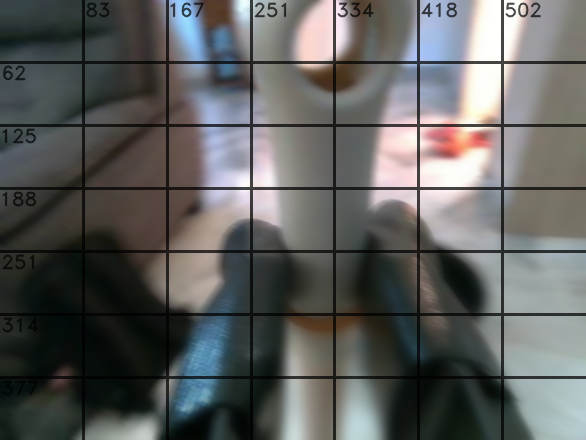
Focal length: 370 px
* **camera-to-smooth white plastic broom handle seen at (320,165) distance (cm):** 6.9
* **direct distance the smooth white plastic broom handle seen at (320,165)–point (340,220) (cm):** 1.4
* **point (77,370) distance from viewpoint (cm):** 82.5
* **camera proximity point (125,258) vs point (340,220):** point (340,220)
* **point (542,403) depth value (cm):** 80.9
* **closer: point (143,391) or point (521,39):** point (143,391)
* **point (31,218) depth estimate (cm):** 81.5
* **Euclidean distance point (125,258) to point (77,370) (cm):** 26.6
